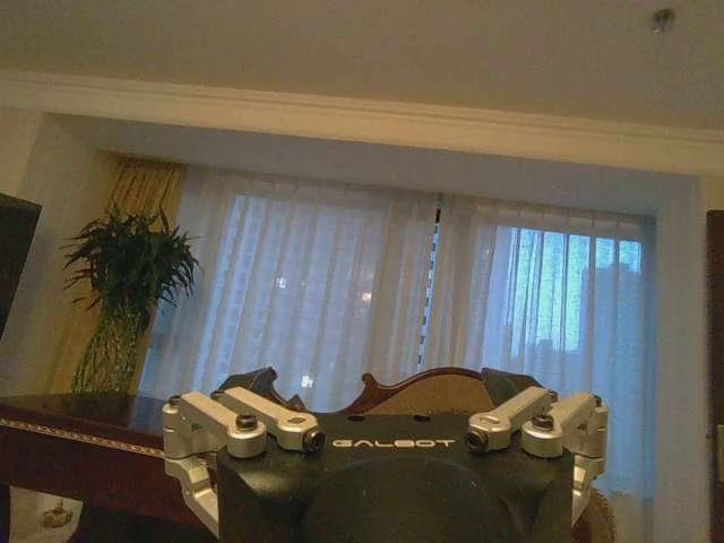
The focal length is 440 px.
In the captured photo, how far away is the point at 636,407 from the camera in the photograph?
2829mm

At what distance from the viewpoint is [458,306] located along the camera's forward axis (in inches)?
122.70

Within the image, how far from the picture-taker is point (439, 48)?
1959mm

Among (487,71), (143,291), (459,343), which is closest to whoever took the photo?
(487,71)

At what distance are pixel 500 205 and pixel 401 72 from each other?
142.4 centimetres

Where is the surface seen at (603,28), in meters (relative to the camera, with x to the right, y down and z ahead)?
(0.957, -0.963, 1.704)

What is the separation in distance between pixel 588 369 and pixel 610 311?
423 mm

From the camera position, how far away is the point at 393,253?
3.21 metres

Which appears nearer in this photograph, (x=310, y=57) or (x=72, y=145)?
(x=310, y=57)

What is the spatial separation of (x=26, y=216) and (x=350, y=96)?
1.95 meters

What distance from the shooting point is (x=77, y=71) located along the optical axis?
264.2 cm

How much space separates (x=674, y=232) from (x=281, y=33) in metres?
2.29

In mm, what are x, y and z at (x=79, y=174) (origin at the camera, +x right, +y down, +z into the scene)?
(-1945, -706, 3058)

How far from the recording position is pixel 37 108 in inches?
106.89

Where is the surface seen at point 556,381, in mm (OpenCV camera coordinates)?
(1295, 696, 2876)

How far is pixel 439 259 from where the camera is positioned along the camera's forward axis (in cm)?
319.1

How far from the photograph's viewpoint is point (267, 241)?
3.32 metres

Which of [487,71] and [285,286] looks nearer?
[487,71]

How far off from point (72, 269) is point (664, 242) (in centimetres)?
373.5

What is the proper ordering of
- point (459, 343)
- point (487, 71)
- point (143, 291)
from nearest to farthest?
point (487, 71)
point (143, 291)
point (459, 343)

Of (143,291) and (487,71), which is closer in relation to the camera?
(487,71)

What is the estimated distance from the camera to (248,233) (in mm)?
3347

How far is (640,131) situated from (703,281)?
0.82 m
